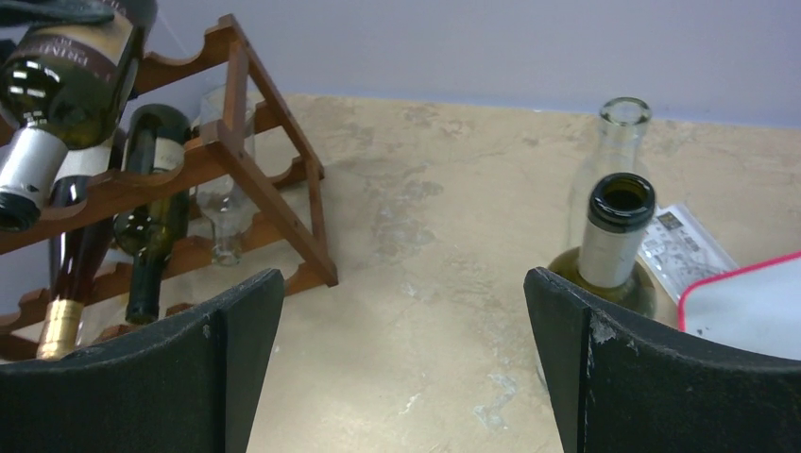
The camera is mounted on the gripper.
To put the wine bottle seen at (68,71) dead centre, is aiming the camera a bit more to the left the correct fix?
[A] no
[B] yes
B
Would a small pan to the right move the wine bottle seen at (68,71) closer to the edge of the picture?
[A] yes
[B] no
A
